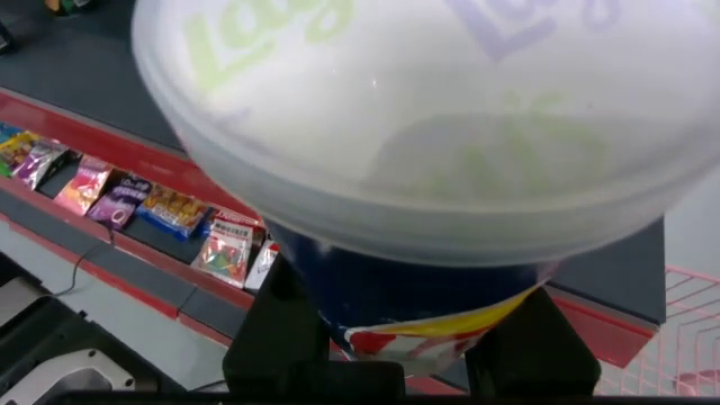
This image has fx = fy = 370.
What depth would a depth sensor at the camera report for the surface at (623, 296)? Measure in metres.
0.256
What is the direct line distance between the surface at (133, 80) and the surface at (48, 24)? Measure in metres.
0.254
Does the gap between the lens and the surface at (133, 80) exceed 0.2 m? True or false?
true
In terms of distance from the camera, does the surface at (48, 24) exceed the surface at (131, 249)? True or false?
false
The surface at (87, 45) or the surface at (30, 170): which one is farther away from the camera?
surface at (30, 170)
The surface at (255, 252) is how far from the camera? Measure in metres.
0.744
